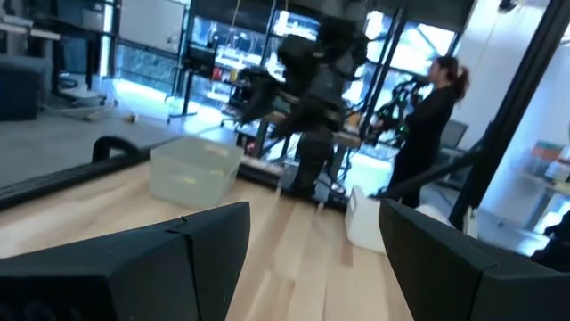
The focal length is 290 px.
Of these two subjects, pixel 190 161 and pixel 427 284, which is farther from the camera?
pixel 190 161

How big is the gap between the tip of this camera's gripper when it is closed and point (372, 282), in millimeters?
420

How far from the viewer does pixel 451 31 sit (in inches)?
143.34

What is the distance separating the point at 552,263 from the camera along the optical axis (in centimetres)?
65.7

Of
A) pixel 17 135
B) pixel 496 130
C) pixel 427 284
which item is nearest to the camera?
pixel 427 284

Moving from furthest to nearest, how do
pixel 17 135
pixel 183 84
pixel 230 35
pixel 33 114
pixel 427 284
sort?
1. pixel 183 84
2. pixel 230 35
3. pixel 33 114
4. pixel 17 135
5. pixel 427 284

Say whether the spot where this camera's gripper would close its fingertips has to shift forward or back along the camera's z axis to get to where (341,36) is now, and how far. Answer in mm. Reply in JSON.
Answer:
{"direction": "forward", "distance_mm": 292}

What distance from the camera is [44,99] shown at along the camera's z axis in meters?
3.279

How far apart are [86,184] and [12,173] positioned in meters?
2.155

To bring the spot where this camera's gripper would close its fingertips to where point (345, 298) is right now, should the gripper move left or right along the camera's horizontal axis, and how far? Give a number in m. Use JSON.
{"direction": "right", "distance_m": 0.073}

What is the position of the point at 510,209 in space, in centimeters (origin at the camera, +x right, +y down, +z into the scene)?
(268.2, 54.9, 343.6)

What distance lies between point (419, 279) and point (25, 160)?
2.956 metres

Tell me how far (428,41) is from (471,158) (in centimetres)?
359.1

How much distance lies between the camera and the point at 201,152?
0.696 meters

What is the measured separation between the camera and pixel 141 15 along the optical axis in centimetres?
452.8

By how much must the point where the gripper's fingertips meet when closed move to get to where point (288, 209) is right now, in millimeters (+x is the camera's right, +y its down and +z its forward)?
(-10, 84, 532)

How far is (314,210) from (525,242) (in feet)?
12.476

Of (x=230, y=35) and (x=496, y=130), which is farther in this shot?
(x=230, y=35)

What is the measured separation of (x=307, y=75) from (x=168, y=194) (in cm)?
32.9

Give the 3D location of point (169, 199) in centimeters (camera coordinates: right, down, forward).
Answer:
(-21.8, 6.6, 53.0)

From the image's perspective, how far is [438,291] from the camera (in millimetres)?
70

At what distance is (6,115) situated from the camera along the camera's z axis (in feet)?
9.042

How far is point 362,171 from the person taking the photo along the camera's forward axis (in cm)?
379.8

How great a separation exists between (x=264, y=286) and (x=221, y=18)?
15.145 ft

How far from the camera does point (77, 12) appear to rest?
3.874 m

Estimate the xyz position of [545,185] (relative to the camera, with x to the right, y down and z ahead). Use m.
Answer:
(2.795, 0.234, 3.098)

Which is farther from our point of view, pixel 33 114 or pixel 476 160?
pixel 33 114
